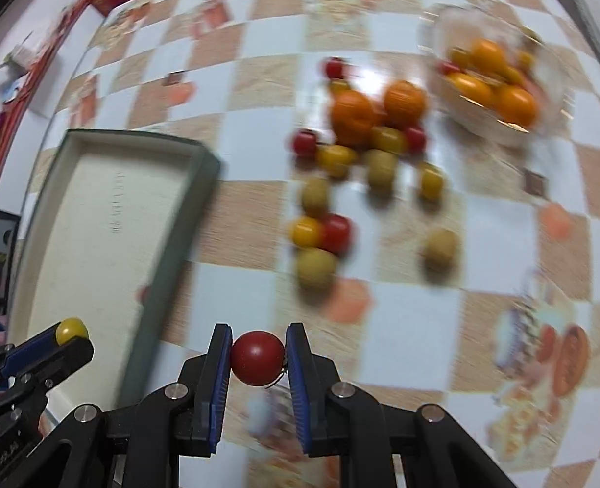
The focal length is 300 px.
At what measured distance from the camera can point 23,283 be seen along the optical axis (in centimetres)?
23.7

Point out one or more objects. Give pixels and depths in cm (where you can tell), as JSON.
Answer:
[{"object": "bowl", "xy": [492, 85]}, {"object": "red tomato", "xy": [257, 357], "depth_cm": 10.0}, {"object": "table", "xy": [386, 315], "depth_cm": 18.4}]

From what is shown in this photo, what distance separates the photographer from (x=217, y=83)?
0.251 m

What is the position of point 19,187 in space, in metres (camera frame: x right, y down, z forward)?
(-1.402, -0.320, 1.018)

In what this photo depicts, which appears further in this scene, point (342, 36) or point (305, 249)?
point (342, 36)

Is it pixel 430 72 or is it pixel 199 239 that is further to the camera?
pixel 199 239

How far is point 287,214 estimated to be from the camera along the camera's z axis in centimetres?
21.1

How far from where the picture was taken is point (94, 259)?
0.778ft

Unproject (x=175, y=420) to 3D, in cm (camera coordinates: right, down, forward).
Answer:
(-3.0, 4.4, 6.1)

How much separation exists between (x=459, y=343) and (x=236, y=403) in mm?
158

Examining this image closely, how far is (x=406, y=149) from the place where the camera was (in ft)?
0.632

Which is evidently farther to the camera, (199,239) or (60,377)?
(199,239)

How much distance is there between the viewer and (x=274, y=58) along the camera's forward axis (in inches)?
9.60

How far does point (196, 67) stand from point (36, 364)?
0.300 metres

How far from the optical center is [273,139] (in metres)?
0.225

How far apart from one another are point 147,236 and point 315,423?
0.216m

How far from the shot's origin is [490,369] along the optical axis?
0.160m

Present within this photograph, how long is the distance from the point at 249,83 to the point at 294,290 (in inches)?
7.29
